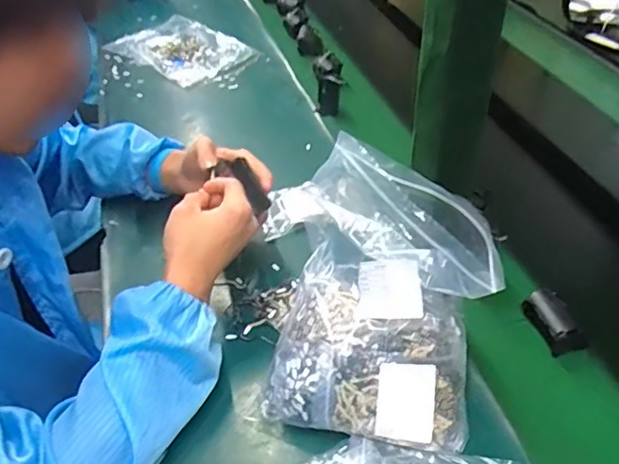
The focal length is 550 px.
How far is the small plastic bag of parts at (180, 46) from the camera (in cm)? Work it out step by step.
Endpoints: (102, 46), (258, 55)
True size ≈ 30.6 cm
Size in pixels = √((258 − 102)² + (55 − 46)²) = 156 px
Depth = focal length × true size ÷ size in pixels = 550 × 30.6 ÷ 156 = 107.9 cm
